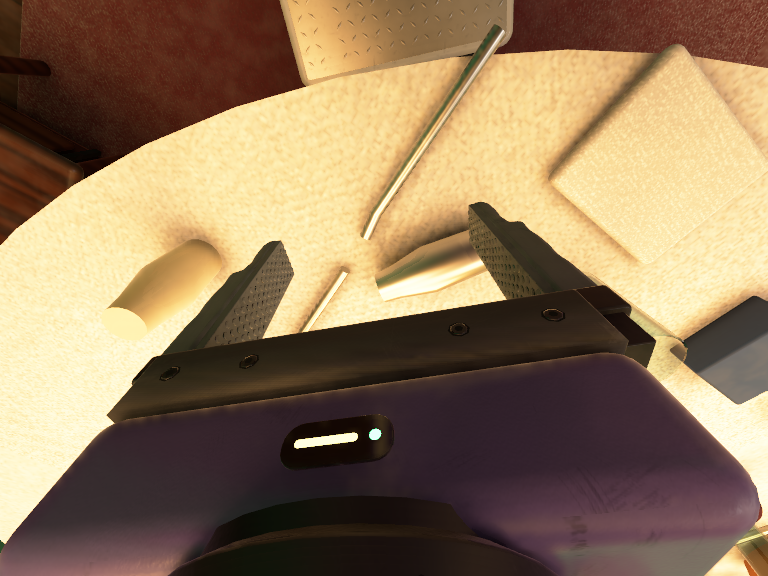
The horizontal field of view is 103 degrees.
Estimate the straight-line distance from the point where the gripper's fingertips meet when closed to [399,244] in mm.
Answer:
185

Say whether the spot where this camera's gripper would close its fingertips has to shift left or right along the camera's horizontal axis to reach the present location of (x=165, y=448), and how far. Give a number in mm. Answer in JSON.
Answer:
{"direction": "left", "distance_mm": 35}

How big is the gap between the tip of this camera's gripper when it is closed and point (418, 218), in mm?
178

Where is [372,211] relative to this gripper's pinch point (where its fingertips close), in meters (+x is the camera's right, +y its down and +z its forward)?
(-0.008, -0.056, 0.150)

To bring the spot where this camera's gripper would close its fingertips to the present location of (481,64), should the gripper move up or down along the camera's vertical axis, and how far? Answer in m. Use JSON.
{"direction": "up", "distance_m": 0.166}

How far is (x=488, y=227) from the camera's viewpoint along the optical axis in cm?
14.1

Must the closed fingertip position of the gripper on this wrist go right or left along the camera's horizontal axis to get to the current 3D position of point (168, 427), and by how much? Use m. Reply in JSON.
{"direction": "left", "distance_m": 0.038}

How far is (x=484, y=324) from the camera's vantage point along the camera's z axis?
0.069 metres

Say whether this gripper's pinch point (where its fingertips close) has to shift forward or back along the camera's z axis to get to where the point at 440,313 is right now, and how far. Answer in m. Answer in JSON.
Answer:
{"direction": "back", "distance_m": 0.108}

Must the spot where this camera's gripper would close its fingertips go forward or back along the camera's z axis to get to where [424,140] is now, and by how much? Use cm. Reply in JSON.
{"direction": "forward", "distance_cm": 11.1}

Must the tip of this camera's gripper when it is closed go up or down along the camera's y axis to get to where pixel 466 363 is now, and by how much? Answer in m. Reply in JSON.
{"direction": "down", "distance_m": 0.043}

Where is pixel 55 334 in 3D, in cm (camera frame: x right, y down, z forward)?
(-46.7, 6.6, 43.3)

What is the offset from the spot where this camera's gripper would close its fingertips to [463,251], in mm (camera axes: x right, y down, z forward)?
(88, -10, 136)

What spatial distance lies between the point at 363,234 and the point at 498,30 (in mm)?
214

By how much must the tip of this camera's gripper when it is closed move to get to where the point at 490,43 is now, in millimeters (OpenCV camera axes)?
(94, -177, 73)

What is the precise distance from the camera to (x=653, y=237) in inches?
13.57

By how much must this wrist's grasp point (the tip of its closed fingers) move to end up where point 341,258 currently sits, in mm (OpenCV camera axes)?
(-48, -8, 191)

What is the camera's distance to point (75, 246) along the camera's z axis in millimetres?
363
